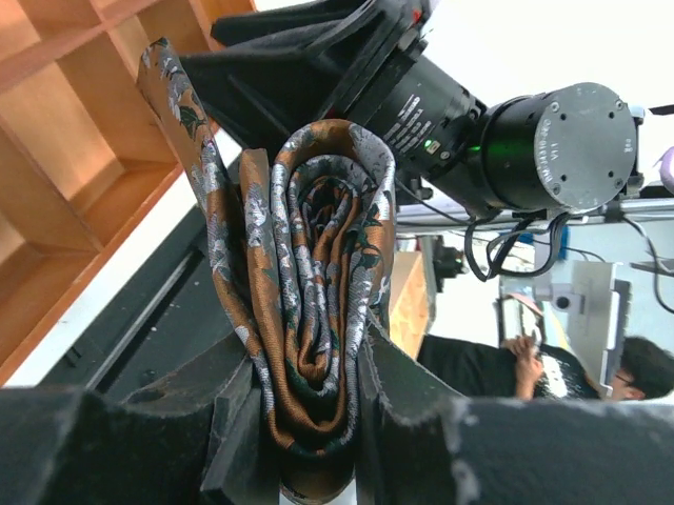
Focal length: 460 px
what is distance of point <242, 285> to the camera Approximately 112 millimeters.
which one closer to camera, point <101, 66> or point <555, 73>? Point <101, 66> is the nearer one.
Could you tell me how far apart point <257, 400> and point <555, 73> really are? I'd say 728 millimeters.
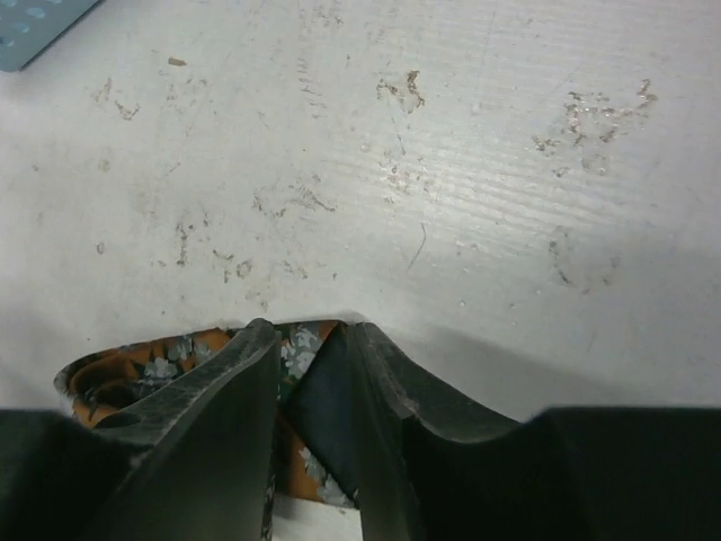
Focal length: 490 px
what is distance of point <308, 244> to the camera Approximately 214 millimeters.
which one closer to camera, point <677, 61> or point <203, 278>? Point <677, 61> is the nearer one.
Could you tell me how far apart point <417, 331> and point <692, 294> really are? I'd say 91 millimeters.
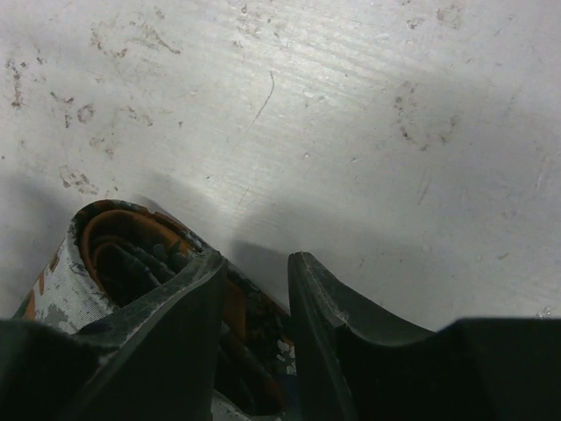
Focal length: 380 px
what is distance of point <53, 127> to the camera Approximately 171 millimeters.
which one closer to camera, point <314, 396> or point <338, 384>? Point <338, 384> is the nearer one.
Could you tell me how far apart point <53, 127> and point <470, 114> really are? I'd say 175 millimeters.
